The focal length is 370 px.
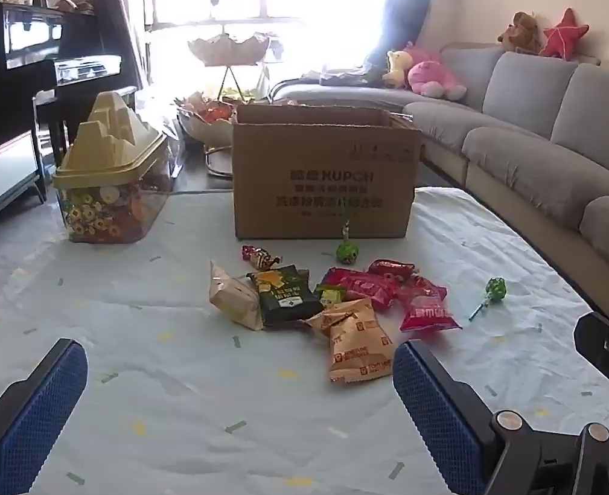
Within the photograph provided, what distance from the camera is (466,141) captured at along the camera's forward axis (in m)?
1.419

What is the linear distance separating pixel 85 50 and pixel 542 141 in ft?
9.702

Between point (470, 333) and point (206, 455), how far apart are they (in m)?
0.262

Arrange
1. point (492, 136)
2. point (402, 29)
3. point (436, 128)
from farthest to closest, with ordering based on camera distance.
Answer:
point (402, 29), point (436, 128), point (492, 136)

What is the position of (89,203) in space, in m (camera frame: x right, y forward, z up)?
(-0.272, 0.413, 0.056)

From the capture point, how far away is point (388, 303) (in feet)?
1.170

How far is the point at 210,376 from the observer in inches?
10.79

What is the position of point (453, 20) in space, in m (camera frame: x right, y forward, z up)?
(1.371, 2.578, 1.889)

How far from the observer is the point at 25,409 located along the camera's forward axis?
0.060 m

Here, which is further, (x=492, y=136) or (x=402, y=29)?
(x=402, y=29)

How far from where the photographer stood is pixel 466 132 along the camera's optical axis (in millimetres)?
1446

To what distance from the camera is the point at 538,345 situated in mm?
314

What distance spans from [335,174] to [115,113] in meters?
0.305

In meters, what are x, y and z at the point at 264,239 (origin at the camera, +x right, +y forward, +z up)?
(-0.052, 0.477, 0.010)

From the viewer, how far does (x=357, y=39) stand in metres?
3.647

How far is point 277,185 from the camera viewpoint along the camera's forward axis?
0.438 metres

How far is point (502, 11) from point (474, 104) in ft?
2.681

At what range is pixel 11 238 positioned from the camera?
121.1 centimetres

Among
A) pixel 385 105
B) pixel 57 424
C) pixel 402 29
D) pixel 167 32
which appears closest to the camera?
pixel 57 424

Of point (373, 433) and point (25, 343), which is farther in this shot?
point (25, 343)

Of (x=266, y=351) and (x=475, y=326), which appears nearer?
(x=266, y=351)

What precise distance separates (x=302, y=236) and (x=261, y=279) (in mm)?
127

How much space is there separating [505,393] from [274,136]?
1.157ft
